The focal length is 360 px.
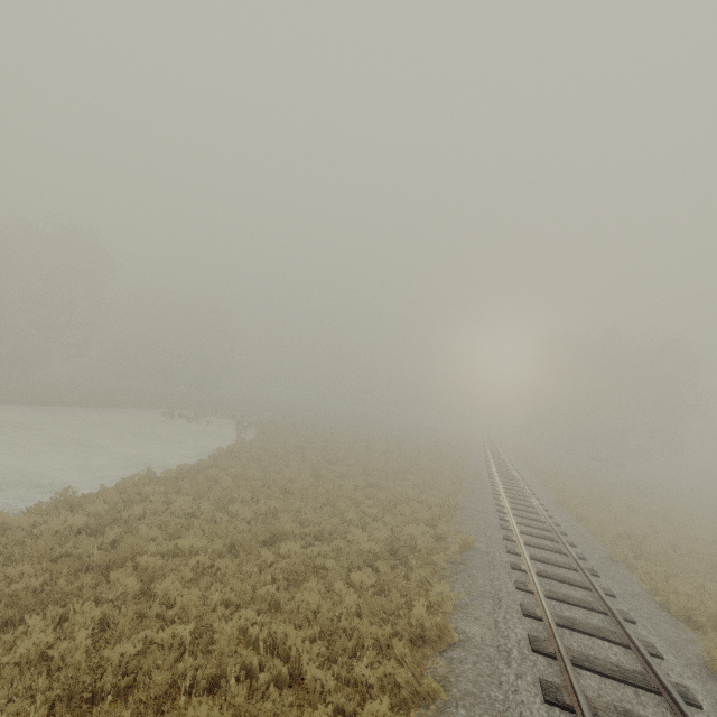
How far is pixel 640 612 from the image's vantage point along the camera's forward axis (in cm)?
887

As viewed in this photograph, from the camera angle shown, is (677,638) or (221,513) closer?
(677,638)

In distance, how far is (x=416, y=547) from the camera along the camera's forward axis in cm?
1190

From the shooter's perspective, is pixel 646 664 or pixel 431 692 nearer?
pixel 431 692

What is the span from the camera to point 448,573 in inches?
388

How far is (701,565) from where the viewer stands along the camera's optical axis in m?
13.2

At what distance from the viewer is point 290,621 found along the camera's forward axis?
6805 mm

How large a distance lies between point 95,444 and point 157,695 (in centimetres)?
2068

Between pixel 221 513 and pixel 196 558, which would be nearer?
pixel 196 558

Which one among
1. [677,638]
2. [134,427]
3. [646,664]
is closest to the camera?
[646,664]

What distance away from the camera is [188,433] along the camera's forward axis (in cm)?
2889

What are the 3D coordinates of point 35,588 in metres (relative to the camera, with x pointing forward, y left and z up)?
(6.55, 5.91, -4.21)

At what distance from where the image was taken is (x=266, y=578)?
8195 millimetres

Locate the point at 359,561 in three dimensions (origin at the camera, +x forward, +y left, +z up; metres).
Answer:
(9.69, -0.02, -5.49)

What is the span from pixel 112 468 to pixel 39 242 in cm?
3179

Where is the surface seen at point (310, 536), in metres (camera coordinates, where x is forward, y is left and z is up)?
(11.16, 1.48, -5.53)

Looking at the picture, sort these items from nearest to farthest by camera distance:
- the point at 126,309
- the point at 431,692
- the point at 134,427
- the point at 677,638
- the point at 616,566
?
1. the point at 431,692
2. the point at 677,638
3. the point at 616,566
4. the point at 134,427
5. the point at 126,309

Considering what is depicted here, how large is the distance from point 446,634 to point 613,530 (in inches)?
589

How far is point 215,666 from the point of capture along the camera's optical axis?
18.2 feet

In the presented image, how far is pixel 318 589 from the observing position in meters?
8.65
